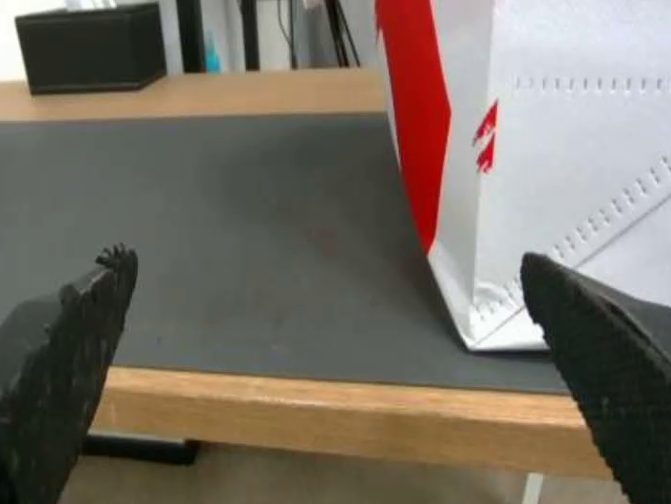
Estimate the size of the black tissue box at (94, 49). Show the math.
Physical size ≈ 23.1 cm
Edges: (21, 55), (163, 44)
Size in pixels = √((163 - 21)² + (55 - 44)²) = 142 px
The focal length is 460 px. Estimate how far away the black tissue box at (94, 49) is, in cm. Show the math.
Distance from the camera = focal length · physical size / size in pixels = 460 · 23.1 / 142 = 74.8 cm
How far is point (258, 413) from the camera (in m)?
0.256
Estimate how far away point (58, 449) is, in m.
0.092
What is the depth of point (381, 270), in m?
0.322
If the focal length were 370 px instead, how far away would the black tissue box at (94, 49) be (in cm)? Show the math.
Distance from the camera = focal length · physical size / size in pixels = 370 · 23.1 / 142 = 60.2 cm
